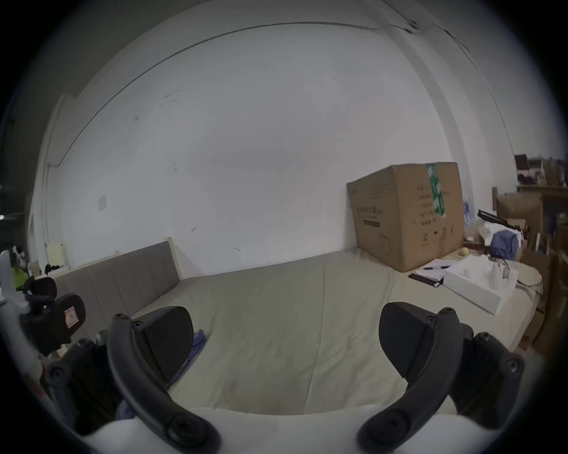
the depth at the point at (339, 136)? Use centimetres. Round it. 115 cm
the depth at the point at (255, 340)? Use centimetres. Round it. 45 cm
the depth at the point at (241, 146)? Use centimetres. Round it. 118 cm
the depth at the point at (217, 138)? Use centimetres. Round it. 118 cm
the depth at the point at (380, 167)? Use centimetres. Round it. 116 cm
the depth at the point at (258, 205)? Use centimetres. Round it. 123 cm
